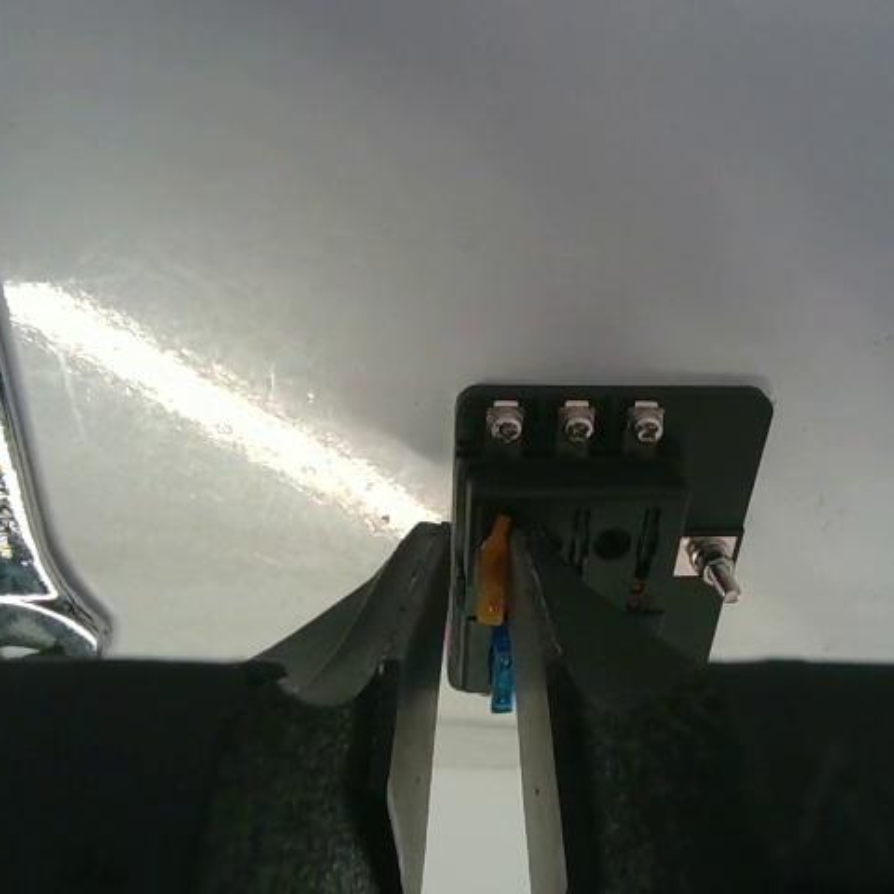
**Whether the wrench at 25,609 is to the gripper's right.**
no

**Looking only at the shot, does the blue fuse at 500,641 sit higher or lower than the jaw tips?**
lower

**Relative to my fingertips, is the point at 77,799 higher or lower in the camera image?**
lower

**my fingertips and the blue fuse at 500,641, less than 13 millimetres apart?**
no

